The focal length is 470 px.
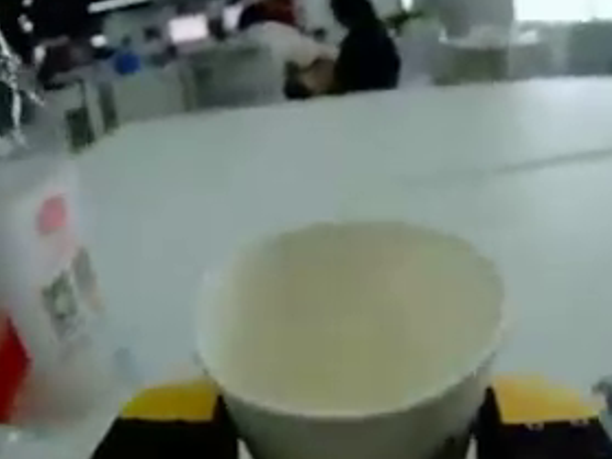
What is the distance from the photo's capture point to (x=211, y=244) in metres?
0.324

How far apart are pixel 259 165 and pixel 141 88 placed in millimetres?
4369

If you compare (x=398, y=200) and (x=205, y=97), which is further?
(x=205, y=97)

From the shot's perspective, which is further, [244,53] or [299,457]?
[244,53]

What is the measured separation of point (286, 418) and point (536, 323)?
0.532 feet

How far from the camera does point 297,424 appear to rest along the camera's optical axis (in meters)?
0.070

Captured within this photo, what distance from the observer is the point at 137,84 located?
4.331 metres

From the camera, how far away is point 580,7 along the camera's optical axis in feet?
9.557

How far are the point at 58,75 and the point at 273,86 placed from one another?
6.370 ft

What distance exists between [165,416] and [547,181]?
0.363 metres

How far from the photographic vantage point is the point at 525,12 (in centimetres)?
369.2

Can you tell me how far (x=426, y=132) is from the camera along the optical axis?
56.5 centimetres

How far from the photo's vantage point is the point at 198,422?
8.8 centimetres

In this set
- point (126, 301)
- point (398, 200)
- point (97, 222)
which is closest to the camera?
point (126, 301)

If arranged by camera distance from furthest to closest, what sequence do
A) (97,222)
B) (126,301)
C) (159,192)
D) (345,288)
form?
(159,192), (97,222), (126,301), (345,288)

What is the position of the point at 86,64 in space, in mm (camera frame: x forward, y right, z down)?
(2978, -1627, -1147)

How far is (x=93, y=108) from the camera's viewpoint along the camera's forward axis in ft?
11.114

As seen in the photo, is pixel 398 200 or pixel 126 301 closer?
pixel 126 301

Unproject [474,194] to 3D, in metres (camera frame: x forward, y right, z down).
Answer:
(0.351, 0.133, -0.027)

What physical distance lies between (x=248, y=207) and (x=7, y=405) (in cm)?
31.2

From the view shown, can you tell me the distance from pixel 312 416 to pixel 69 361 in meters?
0.056

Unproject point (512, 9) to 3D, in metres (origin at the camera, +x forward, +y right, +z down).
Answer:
(3.903, 2.013, -2.148)

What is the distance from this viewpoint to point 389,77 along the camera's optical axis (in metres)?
2.300
